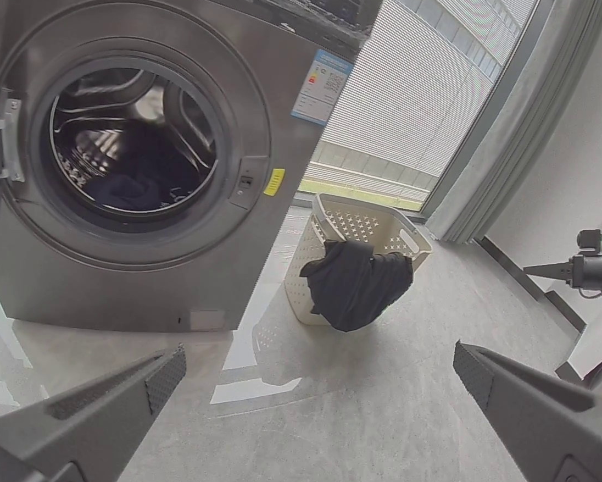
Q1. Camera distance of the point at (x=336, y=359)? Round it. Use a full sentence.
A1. The z-distance from the camera to the point at (x=336, y=359) is 83 centimeters.

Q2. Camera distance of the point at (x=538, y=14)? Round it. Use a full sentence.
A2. The z-distance from the camera to the point at (x=538, y=14) is 112 centimeters.

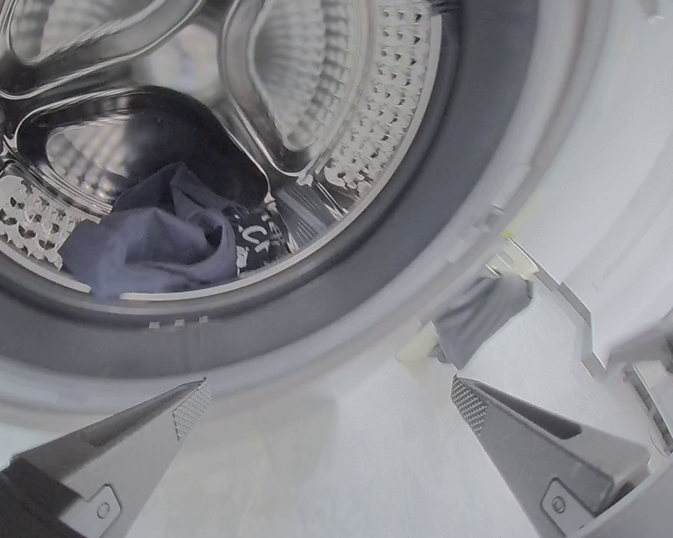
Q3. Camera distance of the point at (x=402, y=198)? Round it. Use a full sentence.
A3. The z-distance from the camera to the point at (x=402, y=198) is 18 centimeters.

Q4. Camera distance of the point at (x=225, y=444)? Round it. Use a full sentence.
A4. The z-distance from the camera to the point at (x=225, y=444) is 36 centimeters.

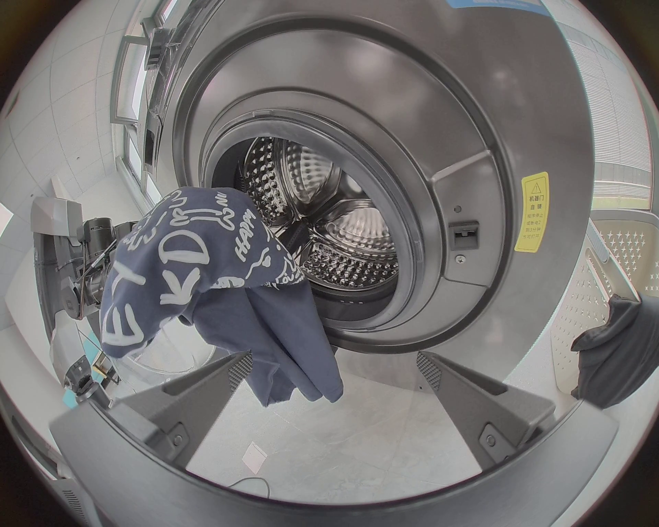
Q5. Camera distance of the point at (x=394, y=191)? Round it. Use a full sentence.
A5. The z-distance from the camera to the point at (x=394, y=191) is 11 centimeters.

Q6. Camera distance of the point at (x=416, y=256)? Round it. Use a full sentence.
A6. The z-distance from the camera to the point at (x=416, y=256) is 14 centimeters.

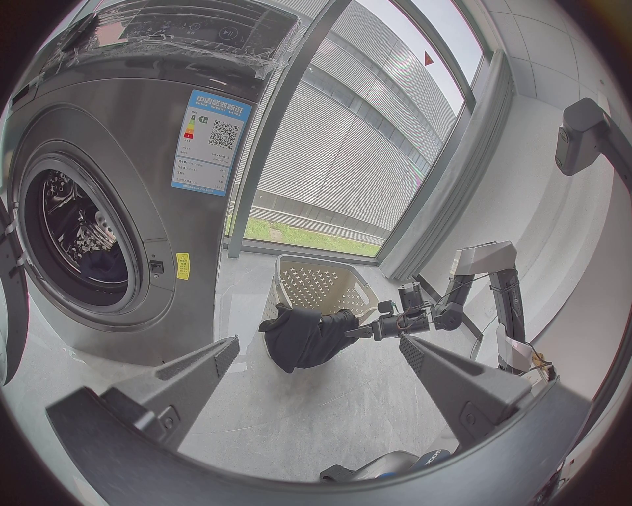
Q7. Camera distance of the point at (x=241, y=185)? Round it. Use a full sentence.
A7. The z-distance from the camera to the point at (x=241, y=185) is 78 centimeters.

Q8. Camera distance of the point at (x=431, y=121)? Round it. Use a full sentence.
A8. The z-distance from the camera to the point at (x=431, y=121) is 102 centimeters.

